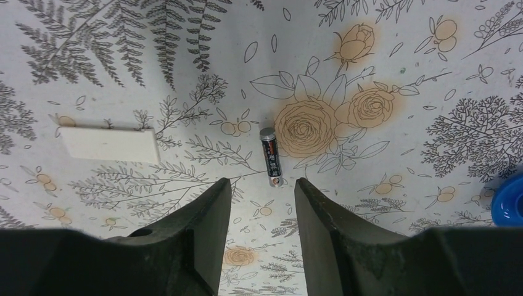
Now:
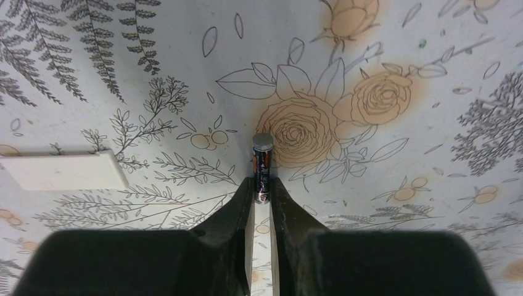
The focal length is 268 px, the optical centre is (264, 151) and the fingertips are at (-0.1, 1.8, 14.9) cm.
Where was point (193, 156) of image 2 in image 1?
[220, 141]
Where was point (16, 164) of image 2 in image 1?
[72, 134]
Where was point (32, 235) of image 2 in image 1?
[62, 201]
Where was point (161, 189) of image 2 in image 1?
[187, 166]
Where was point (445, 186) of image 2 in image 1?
[415, 184]
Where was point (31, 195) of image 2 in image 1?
[74, 162]
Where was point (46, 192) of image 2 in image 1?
[88, 161]
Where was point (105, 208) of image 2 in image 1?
[134, 180]
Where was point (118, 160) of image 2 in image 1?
[157, 138]
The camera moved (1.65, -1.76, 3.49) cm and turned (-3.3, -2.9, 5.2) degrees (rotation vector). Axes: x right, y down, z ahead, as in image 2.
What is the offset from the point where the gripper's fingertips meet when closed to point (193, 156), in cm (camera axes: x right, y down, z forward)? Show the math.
In image 1: (220, 141)
Lens distortion: small
Corrected for the turn = (220, 141) rotated by (3.3, 2.9, -5.2) degrees = (232, 129)
Disparity in x = 232 - 193 = 39 px
Pixels from centre = 232 - 264 = -32 px
Depth = (focal length · move right - pixels from centre · move ahead) / disparity = (268 · 1.65 - (-32) · 3.49) / 39 = (442.2 - (-111.68)) / 39 = 553.88 / 39 = 14.2 cm
Right of the camera = (x - centre x) · depth / focal length = (193 - 264) · 14.2 / 268 = -3.8 cm
Down from the camera = (y - centre y) · depth / focal length = (156 - 151) · 14.2 / 268 = 0.3 cm
From the fingertips = (right, down, depth) - fingertips = (-3.8, 0.3, 14.2) - (-0.1, 1.8, 14.9) = (-3.7, -1.5, -0.7) cm
Is that point where the fingertips would close? maybe
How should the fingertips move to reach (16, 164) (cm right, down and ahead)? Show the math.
In image 1: (72, 134)
Lens distortion: small
Corrected for the turn = (72, 134) rotated by (3.3, 2.9, -5.2) degrees = (90, 136)
Disparity in x = 90 - 16 = 74 px
Pixels from centre = 90 - 264 = -174 px
Depth = (focal length · move right - pixels from centre · move ahead) / disparity = (268 · 1.65 - (-174) · 3.49) / 74 = (442.2 - (-607.26)) / 74 = 1049.46 / 74 = 14.2 cm
Right of the camera ≈ -13.3 cm
Down from the camera ≈ 0.7 cm
From the fingertips = (right, down, depth) - fingertips = (-13.3, 0.7, 14.2) - (-0.1, 1.8, 14.9) = (-13.2, -1.1, -0.7) cm
Is that point where the fingertips would close? no
